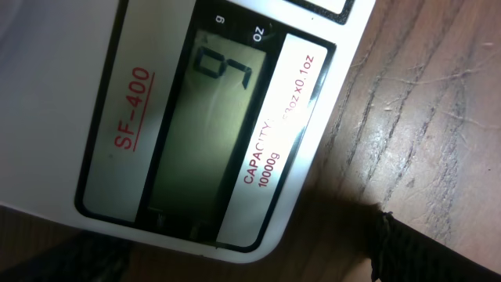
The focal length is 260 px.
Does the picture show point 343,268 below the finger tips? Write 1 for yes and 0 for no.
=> 1
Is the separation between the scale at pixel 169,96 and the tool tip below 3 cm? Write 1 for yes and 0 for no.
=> 0
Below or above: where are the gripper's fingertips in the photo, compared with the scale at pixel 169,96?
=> below
